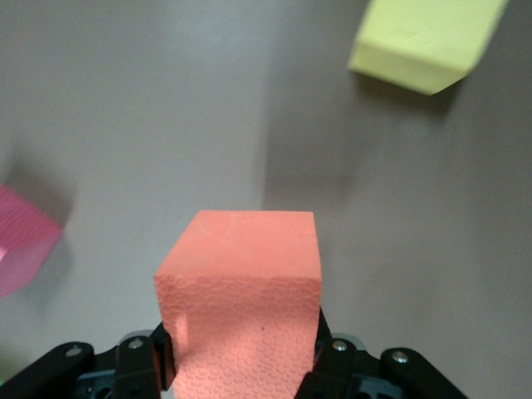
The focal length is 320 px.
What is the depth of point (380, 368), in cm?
10.8
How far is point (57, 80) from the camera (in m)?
0.242
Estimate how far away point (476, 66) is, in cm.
22.4
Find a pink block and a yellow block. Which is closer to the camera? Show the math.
Pink block: pixel (238, 278), depth ≈ 11.0 cm
Yellow block: pixel (416, 45), depth ≈ 17.0 cm
Compare the depths: 11.0 < 17.0
Closer to the camera: pink block
